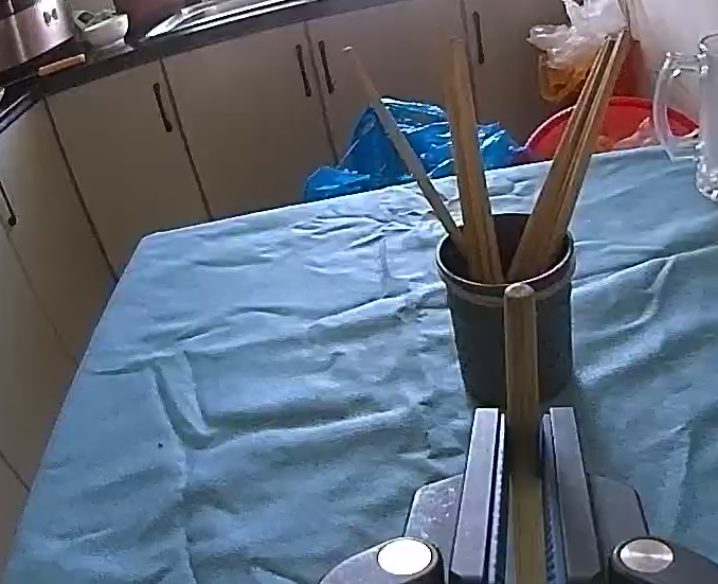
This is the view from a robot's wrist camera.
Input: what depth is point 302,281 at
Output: roughly 0.584 metres
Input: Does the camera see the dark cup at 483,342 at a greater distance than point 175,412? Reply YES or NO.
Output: NO
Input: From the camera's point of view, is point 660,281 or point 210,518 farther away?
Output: point 660,281
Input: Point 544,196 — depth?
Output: roughly 0.385 metres
